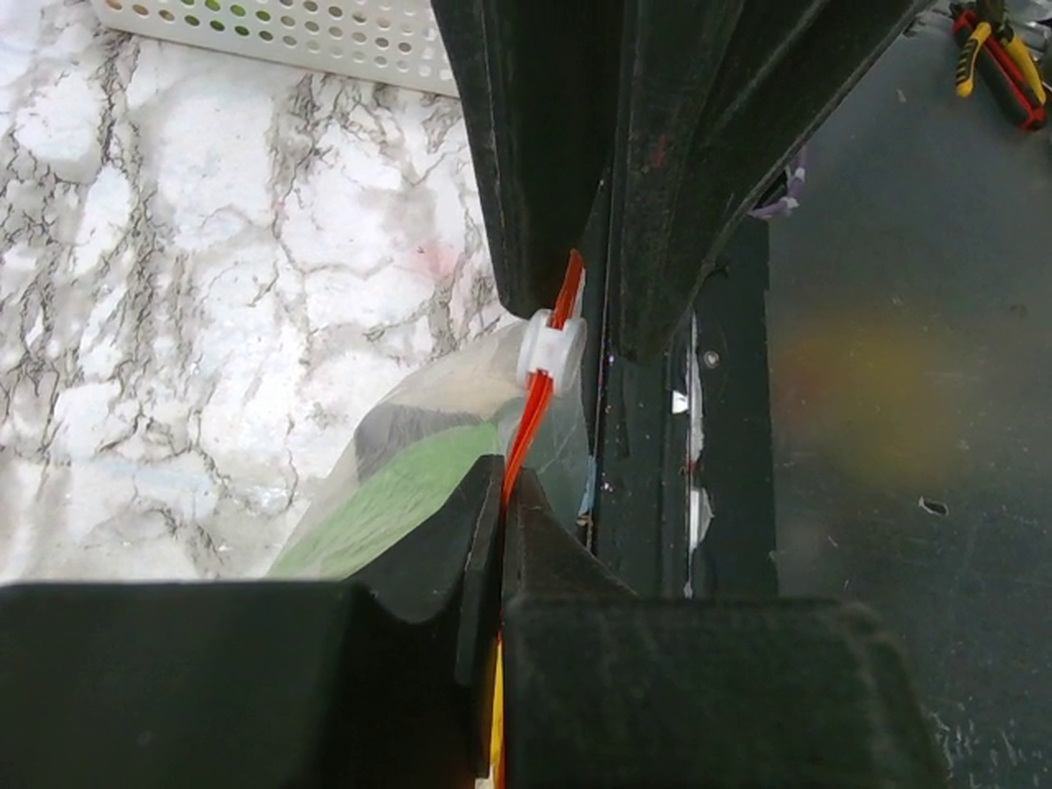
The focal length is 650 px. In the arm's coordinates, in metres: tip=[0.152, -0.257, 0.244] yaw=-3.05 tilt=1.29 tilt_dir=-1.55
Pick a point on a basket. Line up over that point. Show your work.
Basket: pixel (367, 40)
Where the gripper would land: (418, 594)
Error right in the picture ≈ -0.063 m
Error up in the picture ≈ 0.344 m
Picture right, in the arm's axes = (cos(yaw), sin(yaw)) = (cos(-3.05), sin(-3.05)) = (-0.996, -0.091)
Picture up, in the arm's axes = (-sin(yaw), cos(yaw)) = (0.091, -0.996)
Move = error right * picture right + error up * picture up = -0.063 * (-0.996, -0.091) + 0.344 * (0.091, -0.996) = (0.094, -0.337) m
Target = tip + move = (0.152, -0.257) + (0.094, -0.337) = (0.246, -0.594) m
Distance to move = sqrt(0.094^2 + (-0.337)^2) = 0.350 m
Already lined up (within 0.02 m)? 0.350 >= 0.02, so no
